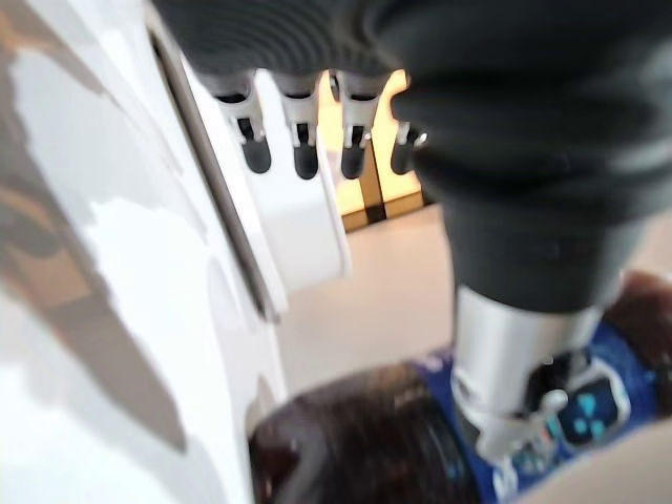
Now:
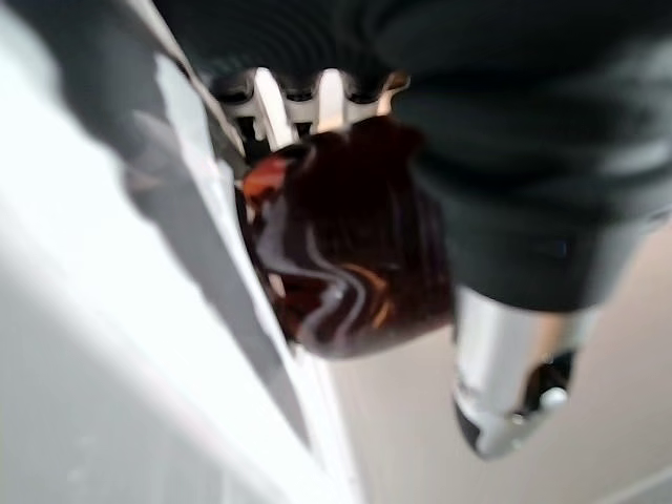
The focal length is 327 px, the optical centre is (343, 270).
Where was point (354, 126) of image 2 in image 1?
[334, 407]
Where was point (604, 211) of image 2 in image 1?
on the gripper
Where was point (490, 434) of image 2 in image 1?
on the gripper
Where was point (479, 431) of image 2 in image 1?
on the gripper
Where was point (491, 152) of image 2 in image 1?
on the gripper
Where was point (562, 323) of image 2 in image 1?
on the gripper
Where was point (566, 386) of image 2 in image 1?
on the gripper
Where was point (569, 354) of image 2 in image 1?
on the gripper
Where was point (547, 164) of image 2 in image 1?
on the gripper
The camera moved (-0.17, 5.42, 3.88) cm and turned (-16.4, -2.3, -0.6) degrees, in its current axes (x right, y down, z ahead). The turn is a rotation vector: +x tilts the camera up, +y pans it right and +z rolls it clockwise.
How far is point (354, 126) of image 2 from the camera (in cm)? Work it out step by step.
Match in image 1: (334, 407)
Lens distortion: small
With the camera's turn undone = (334, 407) rotated by (16.4, 2.3, 0.6) degrees = (347, 306)
Disparity in y = 306 - 126 = 180 px
Pixels from centre = 306 - 270 = 36 px
Depth = (focal length · move down - pixels from centre · move ahead) / disparity = (327 · 5.42 - 36 · 3.88) / 180 = (1772.34 - 139.68) / 180 = 1632.66 / 180 = 9.1 cm
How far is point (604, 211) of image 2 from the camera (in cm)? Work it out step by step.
Match in image 1: it moves with the camera, so can't triangulate
Estimated depth ≈ 5.2 cm
